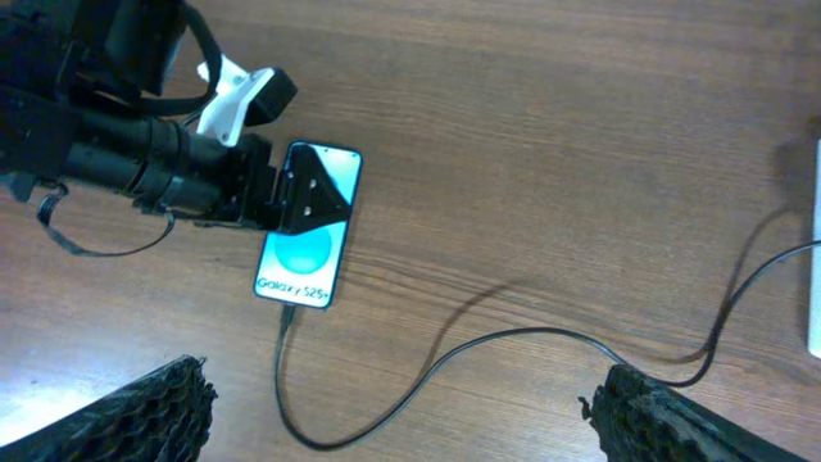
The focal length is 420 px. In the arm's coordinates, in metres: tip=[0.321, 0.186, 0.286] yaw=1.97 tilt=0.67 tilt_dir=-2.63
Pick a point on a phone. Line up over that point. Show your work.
Phone: pixel (300, 261)
Where the gripper would land: (435, 344)
Gap right in the image ≈ -0.128 m
Gap up in the image ≈ 0.076 m
Image right, in the arm's axes = (cos(yaw), sin(yaw)) = (cos(1.97), sin(1.97)) = (-0.389, 0.921)
Image up, in the arm's axes = (-sin(yaw), cos(yaw)) = (-0.921, -0.389)
Move = gap right × image right + gap up × image up = -0.128 × (-0.389, 0.921) + 0.076 × (-0.921, -0.389) = (-0.020, -0.147) m
Target = tip + move = (0.321, 0.186) + (-0.020, -0.147) = (0.301, 0.039) m
Length of the move = √((-0.020)² + (-0.147)²) = 0.148 m
Lined up before moving (within 0.02 m)? 0.148 ≥ 0.02, so no
